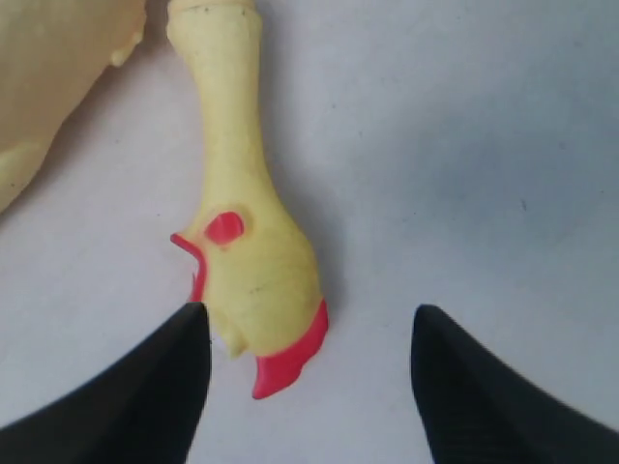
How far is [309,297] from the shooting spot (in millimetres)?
187

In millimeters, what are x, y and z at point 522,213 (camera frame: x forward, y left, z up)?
(237, -106, -1)

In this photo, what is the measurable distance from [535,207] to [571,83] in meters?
0.072

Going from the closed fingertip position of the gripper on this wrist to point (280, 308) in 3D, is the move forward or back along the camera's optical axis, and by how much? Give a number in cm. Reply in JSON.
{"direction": "forward", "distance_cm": 6.0}

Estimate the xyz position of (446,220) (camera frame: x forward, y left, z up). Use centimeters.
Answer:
(23.0, -6.7, -0.5)

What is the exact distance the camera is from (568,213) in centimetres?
24.1

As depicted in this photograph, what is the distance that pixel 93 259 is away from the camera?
203 millimetres

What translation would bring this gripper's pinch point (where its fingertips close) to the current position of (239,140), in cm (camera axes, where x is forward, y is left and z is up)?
(7.0, 2.9, 6.0)

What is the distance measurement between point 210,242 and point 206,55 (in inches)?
2.95

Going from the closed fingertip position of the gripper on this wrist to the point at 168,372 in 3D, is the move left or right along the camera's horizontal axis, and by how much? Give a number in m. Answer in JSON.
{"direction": "left", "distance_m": 0.027}

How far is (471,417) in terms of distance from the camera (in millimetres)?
82

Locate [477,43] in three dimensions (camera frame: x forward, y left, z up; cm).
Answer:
(25.0, -8.8, 8.7)

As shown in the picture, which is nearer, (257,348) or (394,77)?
(257,348)

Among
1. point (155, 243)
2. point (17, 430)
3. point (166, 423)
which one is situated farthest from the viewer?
point (155, 243)

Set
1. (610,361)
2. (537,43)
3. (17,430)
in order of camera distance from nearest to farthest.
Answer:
(17,430), (610,361), (537,43)

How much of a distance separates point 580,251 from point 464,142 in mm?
79

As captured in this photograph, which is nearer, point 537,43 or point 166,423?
point 166,423

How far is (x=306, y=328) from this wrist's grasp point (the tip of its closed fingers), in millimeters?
70

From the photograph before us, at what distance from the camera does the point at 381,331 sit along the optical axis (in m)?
0.217

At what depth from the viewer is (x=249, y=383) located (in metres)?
0.204

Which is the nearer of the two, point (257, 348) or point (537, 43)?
point (257, 348)

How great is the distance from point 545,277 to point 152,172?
0.192 metres

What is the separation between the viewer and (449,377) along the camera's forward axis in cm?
9.3

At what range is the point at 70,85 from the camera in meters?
0.183

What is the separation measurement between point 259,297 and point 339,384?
63mm

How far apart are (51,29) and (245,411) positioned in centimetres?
16.2

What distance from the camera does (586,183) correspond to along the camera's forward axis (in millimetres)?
245
